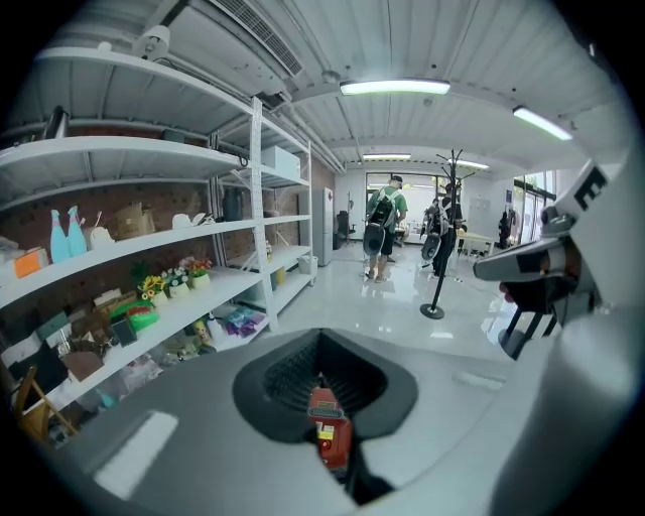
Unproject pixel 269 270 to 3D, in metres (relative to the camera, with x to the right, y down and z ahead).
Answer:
(-0.446, 0.093, 1.222)

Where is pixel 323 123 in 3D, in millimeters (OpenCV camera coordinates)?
(-3, -2656, 2374)

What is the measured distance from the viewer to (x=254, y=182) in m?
0.931

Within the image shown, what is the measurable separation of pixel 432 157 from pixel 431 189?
1.154 meters

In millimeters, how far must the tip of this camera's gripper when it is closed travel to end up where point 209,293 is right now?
1010

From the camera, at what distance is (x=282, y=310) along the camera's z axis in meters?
1.616

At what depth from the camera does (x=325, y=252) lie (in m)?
2.888

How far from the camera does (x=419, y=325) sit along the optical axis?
1298mm

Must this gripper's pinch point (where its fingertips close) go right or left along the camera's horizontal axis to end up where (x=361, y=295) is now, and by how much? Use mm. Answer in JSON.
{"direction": "right", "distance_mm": 488}

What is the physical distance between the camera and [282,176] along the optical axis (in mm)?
1243

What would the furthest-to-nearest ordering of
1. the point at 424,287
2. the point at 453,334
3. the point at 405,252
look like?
the point at 405,252
the point at 424,287
the point at 453,334

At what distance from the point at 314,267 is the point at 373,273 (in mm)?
956

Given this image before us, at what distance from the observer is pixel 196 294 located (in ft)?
2.527

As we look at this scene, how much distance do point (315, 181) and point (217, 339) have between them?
152.83 inches

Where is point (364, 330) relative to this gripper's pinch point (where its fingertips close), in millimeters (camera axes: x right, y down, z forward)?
(376, 607, 1207)

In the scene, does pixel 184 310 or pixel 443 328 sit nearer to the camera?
pixel 184 310

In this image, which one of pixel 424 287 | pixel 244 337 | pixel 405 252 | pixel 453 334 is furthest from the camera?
pixel 405 252

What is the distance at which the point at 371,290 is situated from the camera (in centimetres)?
202.9

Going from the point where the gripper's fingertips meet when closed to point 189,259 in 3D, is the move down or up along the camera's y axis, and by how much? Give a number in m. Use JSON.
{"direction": "up", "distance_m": 0.053}

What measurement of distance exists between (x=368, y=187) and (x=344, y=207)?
1091mm

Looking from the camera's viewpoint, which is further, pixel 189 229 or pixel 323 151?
pixel 323 151

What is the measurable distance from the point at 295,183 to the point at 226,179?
2.595 feet

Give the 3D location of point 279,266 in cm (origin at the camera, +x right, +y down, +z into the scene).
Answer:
(-40.1, 6.6, 136.9)

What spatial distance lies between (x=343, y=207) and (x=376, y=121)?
3.155m

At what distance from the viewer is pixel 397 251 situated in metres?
4.146

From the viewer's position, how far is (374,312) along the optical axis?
1.551 m
